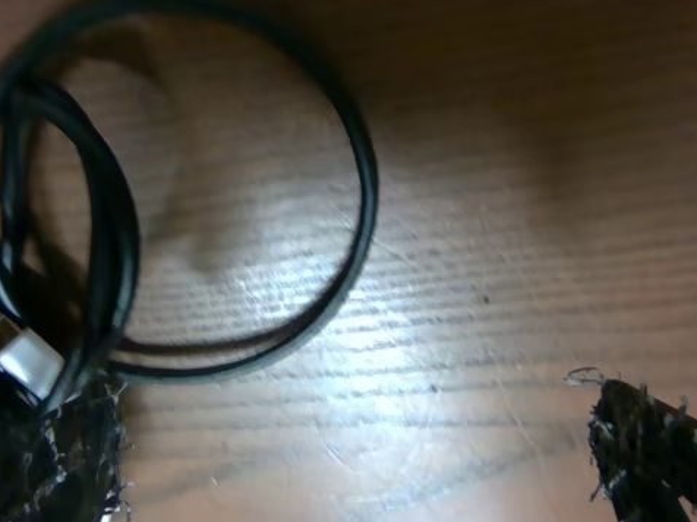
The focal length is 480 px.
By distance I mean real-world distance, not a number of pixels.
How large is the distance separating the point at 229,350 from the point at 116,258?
0.041 metres

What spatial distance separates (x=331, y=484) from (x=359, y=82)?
0.416ft

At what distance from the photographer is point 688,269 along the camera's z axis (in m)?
0.125

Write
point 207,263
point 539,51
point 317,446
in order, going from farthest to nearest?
1. point 317,446
2. point 207,263
3. point 539,51

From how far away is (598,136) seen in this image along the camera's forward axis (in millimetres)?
112

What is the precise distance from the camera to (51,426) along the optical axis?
80 mm

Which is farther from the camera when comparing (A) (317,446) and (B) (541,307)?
(A) (317,446)

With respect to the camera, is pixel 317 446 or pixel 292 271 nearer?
pixel 292 271

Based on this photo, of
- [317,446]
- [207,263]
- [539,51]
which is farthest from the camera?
[317,446]

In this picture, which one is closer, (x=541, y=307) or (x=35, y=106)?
(x=35, y=106)

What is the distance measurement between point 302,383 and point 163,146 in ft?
0.253

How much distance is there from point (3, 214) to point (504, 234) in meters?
0.127

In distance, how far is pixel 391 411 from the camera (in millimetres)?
146

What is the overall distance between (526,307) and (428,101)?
2.44 inches

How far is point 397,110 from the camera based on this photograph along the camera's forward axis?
11.1 centimetres

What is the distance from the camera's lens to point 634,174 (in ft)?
0.378

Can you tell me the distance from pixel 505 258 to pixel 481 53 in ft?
0.167

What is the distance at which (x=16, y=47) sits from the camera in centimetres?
10.7

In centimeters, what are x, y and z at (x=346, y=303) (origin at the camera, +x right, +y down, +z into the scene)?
(-0.1, 1.2, 13.1)

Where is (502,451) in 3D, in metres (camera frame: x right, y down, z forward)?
(0.049, 0.061, 0.151)

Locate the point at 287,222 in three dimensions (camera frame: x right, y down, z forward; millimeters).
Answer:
(-16, -10, 122)

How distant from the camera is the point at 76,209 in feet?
0.396

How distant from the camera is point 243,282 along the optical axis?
130mm
